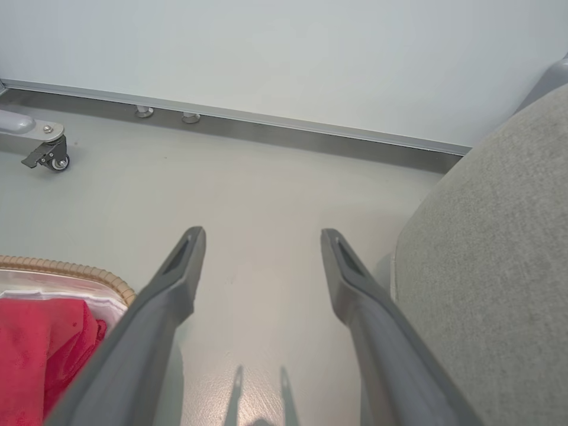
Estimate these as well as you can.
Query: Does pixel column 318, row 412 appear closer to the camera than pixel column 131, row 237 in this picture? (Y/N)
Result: Y
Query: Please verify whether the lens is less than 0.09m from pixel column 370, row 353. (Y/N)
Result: Y
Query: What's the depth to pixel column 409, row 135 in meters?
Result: Around 0.505m
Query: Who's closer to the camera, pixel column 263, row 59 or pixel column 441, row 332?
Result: Pixel column 441, row 332
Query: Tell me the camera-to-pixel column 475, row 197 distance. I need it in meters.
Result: Around 0.206m
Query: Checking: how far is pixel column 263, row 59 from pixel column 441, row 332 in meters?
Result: Around 0.409m
